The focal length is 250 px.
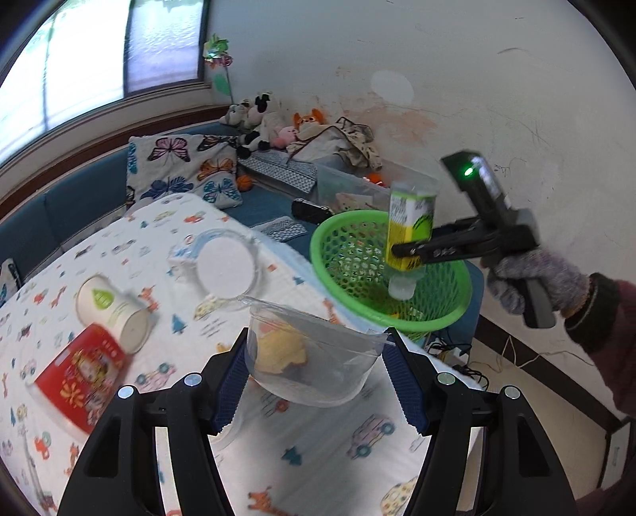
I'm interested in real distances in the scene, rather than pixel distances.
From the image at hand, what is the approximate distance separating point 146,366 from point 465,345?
2.130ft

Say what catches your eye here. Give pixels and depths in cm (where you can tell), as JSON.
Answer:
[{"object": "green basket", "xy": [437, 314]}, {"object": "desk", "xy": [338, 448], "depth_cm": 17.1}, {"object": "clear plastic cup", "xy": [313, 357]}]

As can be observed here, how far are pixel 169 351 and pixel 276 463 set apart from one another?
0.527 ft

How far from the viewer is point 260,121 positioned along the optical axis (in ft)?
3.672

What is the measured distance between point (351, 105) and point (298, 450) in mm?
1185

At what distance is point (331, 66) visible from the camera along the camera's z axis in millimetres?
854

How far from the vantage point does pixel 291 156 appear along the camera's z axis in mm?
1042

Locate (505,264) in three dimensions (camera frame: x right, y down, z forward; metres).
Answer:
(0.183, -0.006, 0.187)

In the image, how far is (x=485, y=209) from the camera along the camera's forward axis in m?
0.182

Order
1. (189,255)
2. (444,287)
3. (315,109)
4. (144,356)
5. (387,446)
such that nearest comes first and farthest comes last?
1. (387,446)
2. (144,356)
3. (189,255)
4. (444,287)
5. (315,109)

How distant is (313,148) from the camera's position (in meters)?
1.004

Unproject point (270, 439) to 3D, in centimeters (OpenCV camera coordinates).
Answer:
(-4.0, 14.7, 17.3)

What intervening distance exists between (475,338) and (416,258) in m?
1.082

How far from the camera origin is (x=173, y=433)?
0.150 ft

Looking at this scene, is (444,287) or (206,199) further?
(206,199)

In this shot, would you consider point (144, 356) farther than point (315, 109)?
No

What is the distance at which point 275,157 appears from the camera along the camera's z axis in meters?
1.116

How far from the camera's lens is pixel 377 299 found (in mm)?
579
